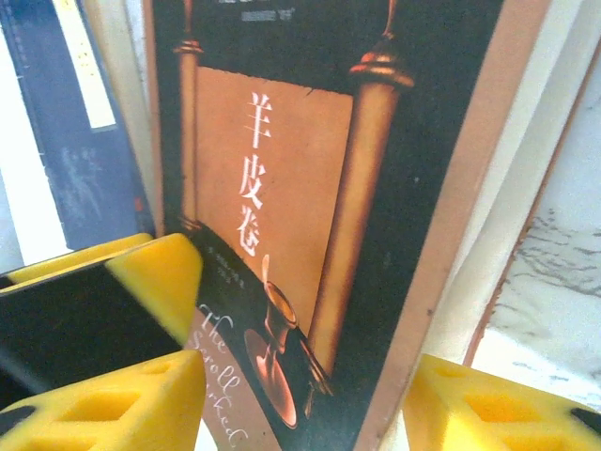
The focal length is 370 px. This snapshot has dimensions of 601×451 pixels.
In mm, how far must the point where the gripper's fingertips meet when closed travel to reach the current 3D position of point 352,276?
27

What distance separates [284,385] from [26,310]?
0.081 meters

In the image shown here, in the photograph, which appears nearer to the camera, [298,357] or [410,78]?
[410,78]

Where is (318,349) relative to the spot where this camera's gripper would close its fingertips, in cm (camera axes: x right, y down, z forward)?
(0.5, 0.0, 1.7)

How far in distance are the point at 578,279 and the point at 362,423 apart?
0.215 feet

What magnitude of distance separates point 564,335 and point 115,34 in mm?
204

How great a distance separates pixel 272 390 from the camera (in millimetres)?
135

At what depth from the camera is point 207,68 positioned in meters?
0.119

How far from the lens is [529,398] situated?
67 millimetres

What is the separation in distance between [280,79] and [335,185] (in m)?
0.034

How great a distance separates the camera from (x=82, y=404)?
0.067 meters

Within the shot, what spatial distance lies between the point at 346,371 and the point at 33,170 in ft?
1.048

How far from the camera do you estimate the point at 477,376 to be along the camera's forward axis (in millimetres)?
75

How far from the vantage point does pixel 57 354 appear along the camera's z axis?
97 mm

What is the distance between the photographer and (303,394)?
0.396 ft

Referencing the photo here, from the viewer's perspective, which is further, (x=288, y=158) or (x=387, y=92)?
(x=288, y=158)

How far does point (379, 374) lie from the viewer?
0.094m

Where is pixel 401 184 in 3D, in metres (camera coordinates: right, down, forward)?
(0.022, -0.010, 0.080)

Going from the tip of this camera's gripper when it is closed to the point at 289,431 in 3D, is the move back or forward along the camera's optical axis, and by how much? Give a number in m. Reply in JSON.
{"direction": "forward", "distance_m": 0.039}

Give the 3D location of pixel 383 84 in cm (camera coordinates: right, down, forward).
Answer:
(1.8, -3.1, 7.9)

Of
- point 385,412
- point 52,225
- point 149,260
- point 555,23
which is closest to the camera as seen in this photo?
point 555,23

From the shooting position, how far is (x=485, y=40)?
0.205 ft

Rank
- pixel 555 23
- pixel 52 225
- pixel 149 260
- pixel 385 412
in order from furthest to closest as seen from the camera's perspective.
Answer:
pixel 52 225
pixel 149 260
pixel 385 412
pixel 555 23

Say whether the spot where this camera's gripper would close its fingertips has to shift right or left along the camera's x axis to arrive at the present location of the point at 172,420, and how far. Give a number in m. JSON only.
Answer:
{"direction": "left", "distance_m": 0.026}

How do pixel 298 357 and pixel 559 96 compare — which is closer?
pixel 559 96

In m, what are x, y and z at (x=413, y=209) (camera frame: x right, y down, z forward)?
(0.024, -0.004, 0.078)

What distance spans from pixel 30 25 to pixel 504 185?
0.867 feet
